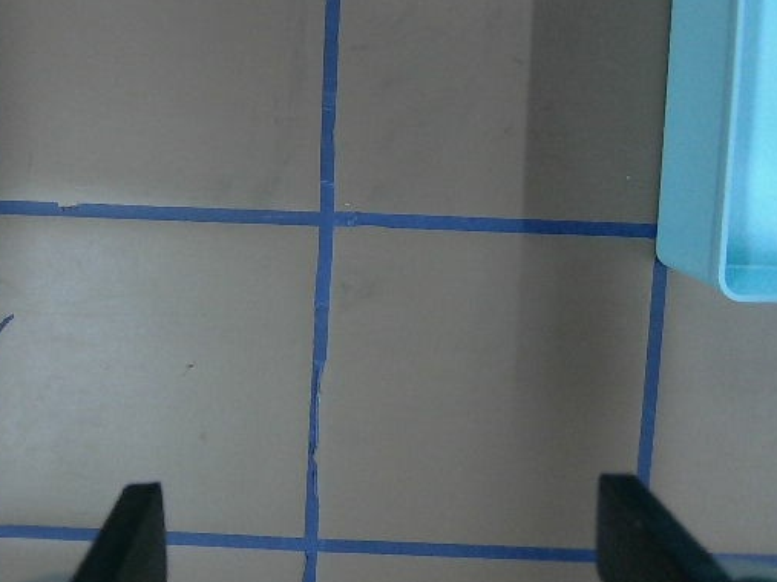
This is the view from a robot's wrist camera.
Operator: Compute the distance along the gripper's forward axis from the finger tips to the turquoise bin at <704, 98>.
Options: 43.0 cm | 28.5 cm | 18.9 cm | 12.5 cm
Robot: 28.5 cm
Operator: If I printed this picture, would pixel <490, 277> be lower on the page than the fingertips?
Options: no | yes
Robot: no
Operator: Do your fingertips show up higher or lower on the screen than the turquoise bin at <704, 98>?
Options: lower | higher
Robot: lower
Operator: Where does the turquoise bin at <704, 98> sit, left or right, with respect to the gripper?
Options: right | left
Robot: right
